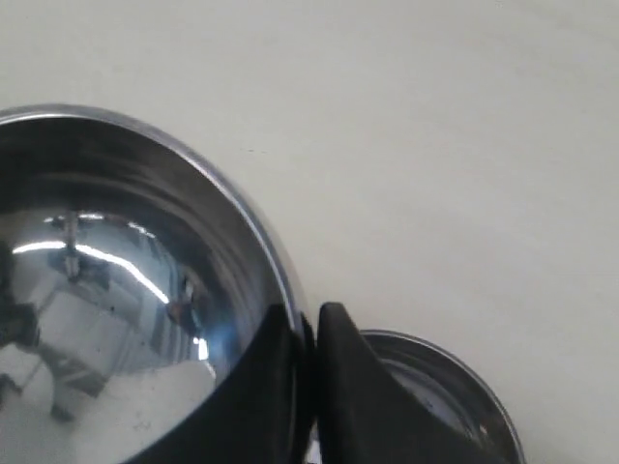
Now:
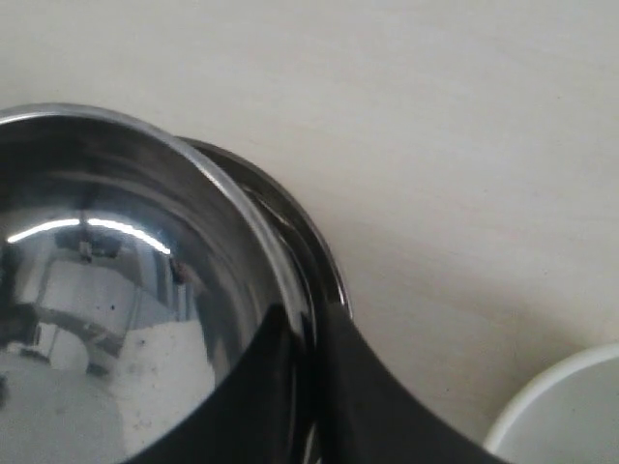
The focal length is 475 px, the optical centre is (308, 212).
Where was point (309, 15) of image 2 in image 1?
[471, 246]
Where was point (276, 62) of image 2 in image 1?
[443, 272]
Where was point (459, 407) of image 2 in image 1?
out of view
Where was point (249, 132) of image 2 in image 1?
[416, 320]
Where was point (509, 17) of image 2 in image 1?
[611, 281]
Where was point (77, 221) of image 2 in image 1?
hidden
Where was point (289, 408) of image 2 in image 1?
on the gripper
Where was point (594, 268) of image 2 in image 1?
out of view
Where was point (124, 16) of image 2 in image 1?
[333, 214]
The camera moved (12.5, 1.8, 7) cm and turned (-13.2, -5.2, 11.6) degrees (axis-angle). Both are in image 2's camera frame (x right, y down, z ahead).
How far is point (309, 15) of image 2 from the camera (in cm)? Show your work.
In image 1: (471, 246)
Lens distortion: small
Without the rotation = (471, 246) rotated by (13.2, 5.2, -11.6) degrees = (517, 96)
Disparity in x = 517 - 309 = 208 px
Pixels from centre = 517 - 308 = 209 px
Depth = (focal length × move right - pixels from centre × move ahead) / disparity = (475 × 12.5 - 209 × 7) / 208 = (5937.5 - 1463) / 208 = 4474.5 / 208 = 21.5 cm
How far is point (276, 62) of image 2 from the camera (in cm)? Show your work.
In image 1: (443, 272)
Lens distortion: small
Without the rotation = (443, 272) rotated by (13.2, 5.2, -11.6) degrees = (490, 129)
Disparity in x = 490 - 276 = 214 px
Pixels from centre = 490 - 308 = 182 px
Depth = (focal length × move right - pixels from centre × move ahead) / disparity = (475 × 12.5 - 182 × 7) / 214 = (5937.5 - 1274) / 214 = 4663.5 / 214 = 21.8 cm
